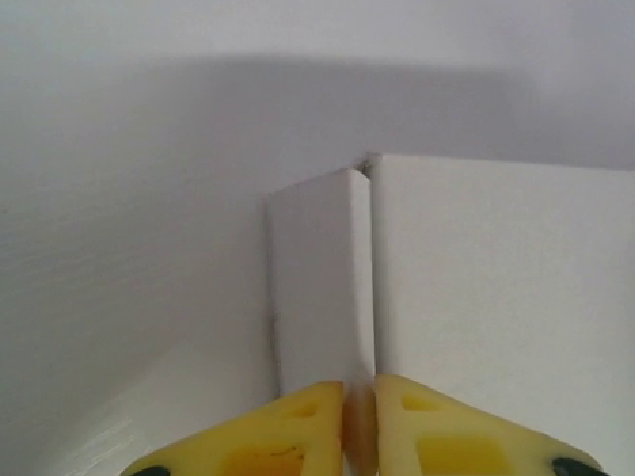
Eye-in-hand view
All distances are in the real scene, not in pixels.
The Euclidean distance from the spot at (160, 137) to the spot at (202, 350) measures 1.8 in.
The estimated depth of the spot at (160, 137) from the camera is 4.4 in.
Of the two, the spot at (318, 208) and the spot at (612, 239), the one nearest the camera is the spot at (318, 208).
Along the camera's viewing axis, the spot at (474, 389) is 4.2 in out.
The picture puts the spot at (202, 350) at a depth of 4.6 in.
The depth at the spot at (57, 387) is 3.8 in.
